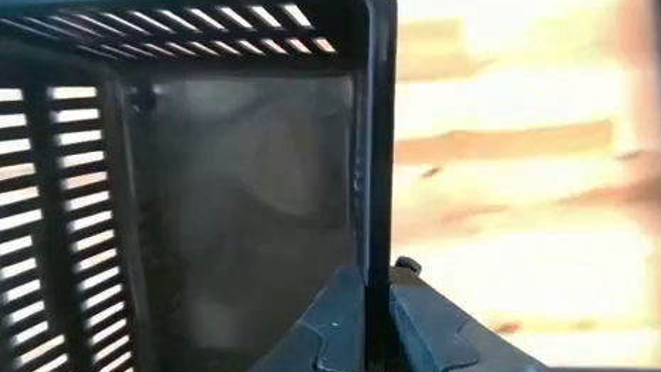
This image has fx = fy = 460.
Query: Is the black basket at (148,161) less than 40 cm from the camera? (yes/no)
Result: yes
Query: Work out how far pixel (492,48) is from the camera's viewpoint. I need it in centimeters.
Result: About 25.2 cm from the camera.
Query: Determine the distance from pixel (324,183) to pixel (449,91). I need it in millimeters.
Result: That's roughly 117 mm.
